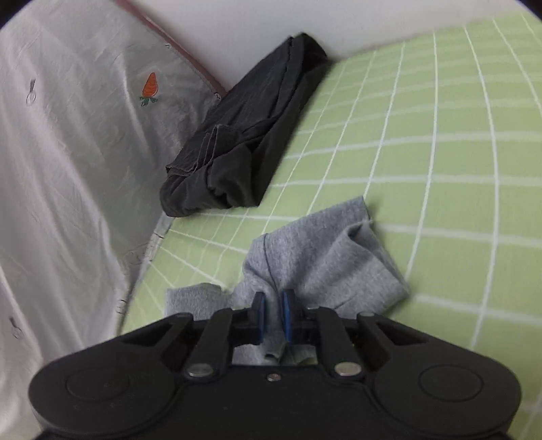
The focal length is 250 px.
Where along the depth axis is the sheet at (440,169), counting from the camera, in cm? 11.8
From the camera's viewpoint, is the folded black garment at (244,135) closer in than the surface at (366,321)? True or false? False
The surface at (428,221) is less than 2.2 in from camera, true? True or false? False
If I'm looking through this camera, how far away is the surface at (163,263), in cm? 34.6
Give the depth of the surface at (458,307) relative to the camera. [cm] 8.3
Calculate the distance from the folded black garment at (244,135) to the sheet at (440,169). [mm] 213
